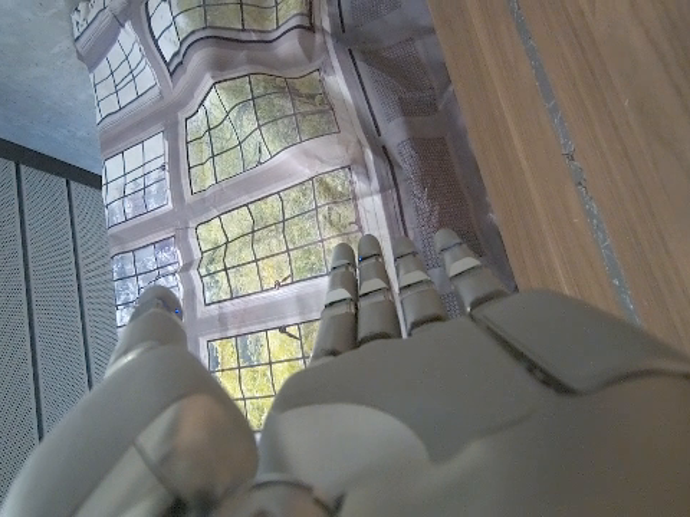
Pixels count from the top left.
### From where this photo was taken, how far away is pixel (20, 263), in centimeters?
113.4 cm.

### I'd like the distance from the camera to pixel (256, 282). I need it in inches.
23.0 in.

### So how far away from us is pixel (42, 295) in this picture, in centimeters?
117.4 cm.

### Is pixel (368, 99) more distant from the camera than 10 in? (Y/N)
Y.

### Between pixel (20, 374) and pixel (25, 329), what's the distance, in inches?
5.8 in.

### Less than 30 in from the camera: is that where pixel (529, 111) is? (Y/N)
Y.

